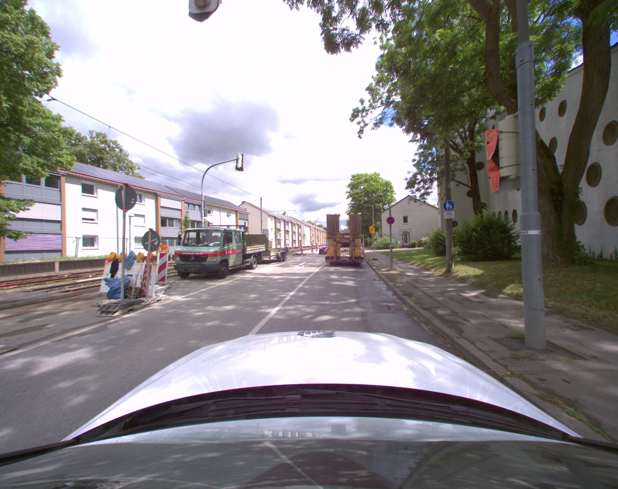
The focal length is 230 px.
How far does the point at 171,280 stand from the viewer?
9.93 metres

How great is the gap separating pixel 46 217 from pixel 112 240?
542 centimetres

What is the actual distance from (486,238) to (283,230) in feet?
190

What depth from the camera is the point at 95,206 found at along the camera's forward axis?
921 inches

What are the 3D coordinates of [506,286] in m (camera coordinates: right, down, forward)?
(4.95, 1.09, 5.92)

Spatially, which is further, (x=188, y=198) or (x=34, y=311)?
(x=188, y=198)

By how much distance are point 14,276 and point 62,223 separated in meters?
12.3

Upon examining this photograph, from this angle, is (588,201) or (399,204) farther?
(399,204)

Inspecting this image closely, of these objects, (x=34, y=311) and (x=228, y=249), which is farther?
(x=228, y=249)

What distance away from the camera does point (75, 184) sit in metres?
21.9

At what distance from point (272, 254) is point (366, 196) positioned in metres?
38.2

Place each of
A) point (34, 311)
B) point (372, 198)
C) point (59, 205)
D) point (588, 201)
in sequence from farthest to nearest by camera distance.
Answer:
1. point (372, 198)
2. point (59, 205)
3. point (588, 201)
4. point (34, 311)

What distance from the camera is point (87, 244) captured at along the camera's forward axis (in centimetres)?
2313

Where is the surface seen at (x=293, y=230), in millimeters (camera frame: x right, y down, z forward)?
(-6356, -4093, 73211)

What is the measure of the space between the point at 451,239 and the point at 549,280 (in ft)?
30.3

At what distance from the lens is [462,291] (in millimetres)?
6252

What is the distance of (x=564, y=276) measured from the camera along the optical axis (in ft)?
17.7

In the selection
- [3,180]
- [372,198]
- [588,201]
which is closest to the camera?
[588,201]

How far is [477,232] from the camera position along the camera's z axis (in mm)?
10303

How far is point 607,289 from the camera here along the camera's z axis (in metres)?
4.37

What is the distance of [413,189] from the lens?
2296 cm

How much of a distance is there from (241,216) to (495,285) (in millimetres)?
44118

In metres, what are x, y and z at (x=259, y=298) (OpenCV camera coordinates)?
(-1.56, 1.58, 6.72)
